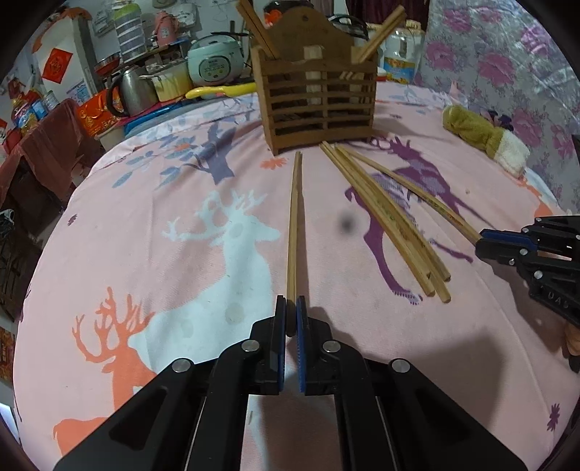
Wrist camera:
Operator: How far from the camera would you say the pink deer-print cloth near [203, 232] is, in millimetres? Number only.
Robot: 179
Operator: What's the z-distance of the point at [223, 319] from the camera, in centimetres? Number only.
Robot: 13.2
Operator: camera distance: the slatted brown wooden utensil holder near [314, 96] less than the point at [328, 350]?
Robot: no
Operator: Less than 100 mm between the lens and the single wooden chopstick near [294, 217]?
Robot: no
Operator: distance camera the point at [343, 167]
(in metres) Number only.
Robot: 0.222
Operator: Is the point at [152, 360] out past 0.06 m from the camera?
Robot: yes
